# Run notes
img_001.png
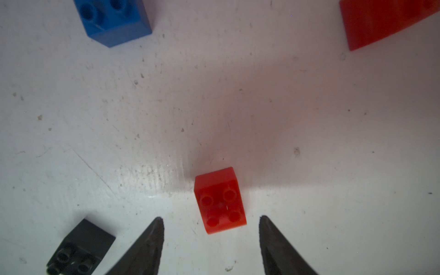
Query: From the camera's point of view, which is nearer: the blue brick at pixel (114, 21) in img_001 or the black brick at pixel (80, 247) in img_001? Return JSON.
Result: {"answer": "blue brick"}
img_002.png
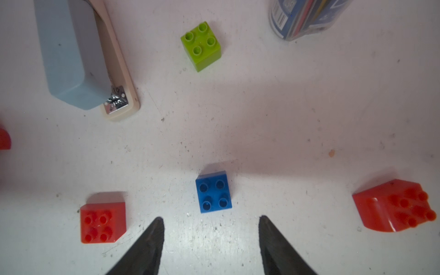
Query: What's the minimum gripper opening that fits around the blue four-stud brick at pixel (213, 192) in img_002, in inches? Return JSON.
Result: {"answer_in": 1.3}
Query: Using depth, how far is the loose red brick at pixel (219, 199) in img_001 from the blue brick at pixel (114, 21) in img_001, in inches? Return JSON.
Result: {"answer_in": 4.8}
